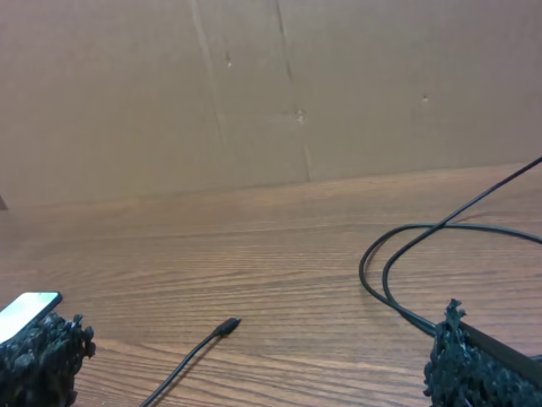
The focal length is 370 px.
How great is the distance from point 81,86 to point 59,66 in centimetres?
5.7

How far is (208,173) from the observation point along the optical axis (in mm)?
708

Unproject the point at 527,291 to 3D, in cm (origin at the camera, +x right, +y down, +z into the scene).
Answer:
(22.8, 7.8, 33.0)

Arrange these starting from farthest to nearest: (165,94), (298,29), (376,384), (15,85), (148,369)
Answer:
(15,85)
(165,94)
(298,29)
(148,369)
(376,384)

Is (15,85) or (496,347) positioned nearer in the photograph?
(496,347)

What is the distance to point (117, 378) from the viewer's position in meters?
0.341

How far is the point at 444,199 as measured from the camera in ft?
1.635

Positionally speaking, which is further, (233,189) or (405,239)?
(233,189)

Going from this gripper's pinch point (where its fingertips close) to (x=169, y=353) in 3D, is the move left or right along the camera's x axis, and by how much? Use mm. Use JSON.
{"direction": "left", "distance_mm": 96}

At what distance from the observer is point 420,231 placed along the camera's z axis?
1.463 ft

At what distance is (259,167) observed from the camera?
67.2cm

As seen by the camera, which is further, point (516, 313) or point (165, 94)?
point (165, 94)

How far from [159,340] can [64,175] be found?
60.7 centimetres

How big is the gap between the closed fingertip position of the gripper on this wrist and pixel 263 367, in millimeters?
248

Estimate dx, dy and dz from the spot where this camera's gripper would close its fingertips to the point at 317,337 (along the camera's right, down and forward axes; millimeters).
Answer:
(45, 87, 239)

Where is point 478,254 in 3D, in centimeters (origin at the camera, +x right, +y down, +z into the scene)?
(21.6, 5.3, 38.7)

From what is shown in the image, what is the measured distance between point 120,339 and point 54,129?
57.3cm

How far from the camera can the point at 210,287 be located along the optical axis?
17.20 inches

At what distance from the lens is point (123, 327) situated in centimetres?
40.7

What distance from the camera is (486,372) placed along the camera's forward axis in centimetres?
7.6

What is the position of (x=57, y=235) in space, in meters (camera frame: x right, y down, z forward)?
(-0.417, 0.063, 0.698)

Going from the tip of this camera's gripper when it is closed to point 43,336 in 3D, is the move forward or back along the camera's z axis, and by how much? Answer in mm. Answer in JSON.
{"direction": "back", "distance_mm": 18}

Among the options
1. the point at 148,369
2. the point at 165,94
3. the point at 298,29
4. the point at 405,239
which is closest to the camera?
the point at 148,369

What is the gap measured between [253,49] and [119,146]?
13.75 inches

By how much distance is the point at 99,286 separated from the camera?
1.624 ft

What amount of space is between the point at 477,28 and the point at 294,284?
41.2 centimetres

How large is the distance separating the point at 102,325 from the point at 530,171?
59.3 cm
